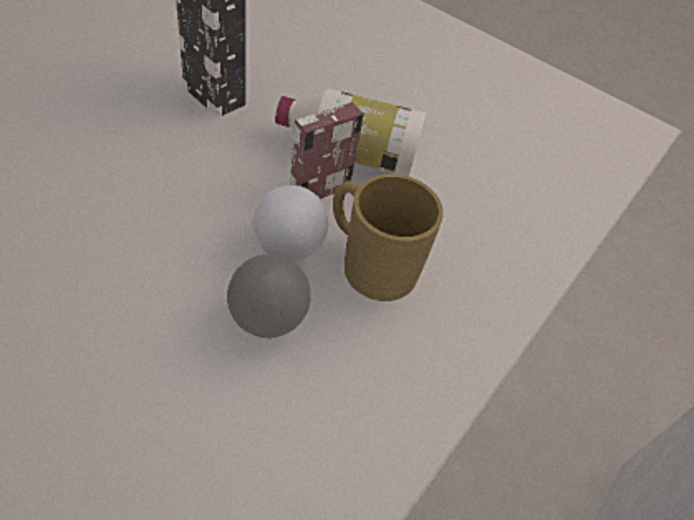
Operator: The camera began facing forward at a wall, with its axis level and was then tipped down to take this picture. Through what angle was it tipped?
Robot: approx. 51°
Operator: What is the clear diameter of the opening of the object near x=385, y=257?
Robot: approx. 66 millimeters
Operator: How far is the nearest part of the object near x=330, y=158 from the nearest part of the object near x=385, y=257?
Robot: approx. 38 millimeters
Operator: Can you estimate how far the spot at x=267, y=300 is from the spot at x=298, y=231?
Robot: approx. 78 millimeters
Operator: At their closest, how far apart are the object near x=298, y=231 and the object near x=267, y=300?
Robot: approx. 13 millimeters
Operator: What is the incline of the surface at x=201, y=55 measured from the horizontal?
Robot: approx. 90°
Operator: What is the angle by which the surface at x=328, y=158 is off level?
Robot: approx. 90°
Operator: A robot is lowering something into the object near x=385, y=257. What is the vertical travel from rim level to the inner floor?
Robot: approx. 83 millimeters
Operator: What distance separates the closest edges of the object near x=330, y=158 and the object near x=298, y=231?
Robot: approx. 17 millimeters
